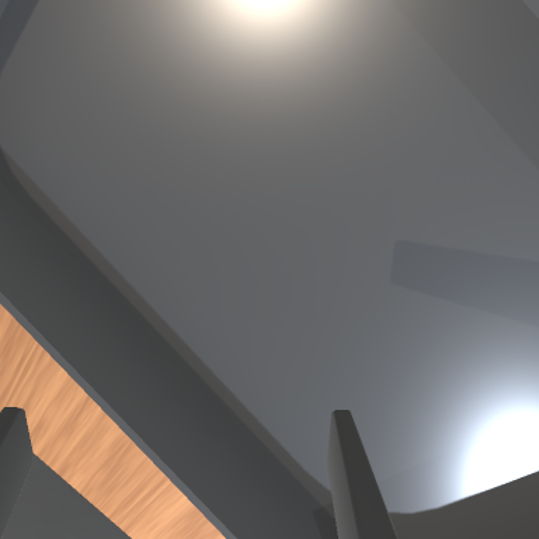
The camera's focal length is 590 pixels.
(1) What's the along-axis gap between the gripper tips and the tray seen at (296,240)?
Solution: Still 10.9 cm.
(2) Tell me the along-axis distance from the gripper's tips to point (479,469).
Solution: That'd be 7.8 cm.
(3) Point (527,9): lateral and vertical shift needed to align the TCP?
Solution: Slide 9.2 cm right and 7.8 cm up.
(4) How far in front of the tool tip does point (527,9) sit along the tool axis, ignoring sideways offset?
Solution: Roughly 8.2 cm ahead of the tips.
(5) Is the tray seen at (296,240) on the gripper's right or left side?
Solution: Hmm, right.
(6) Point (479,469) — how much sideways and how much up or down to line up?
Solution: 10.6 cm right and 9.0 cm down.
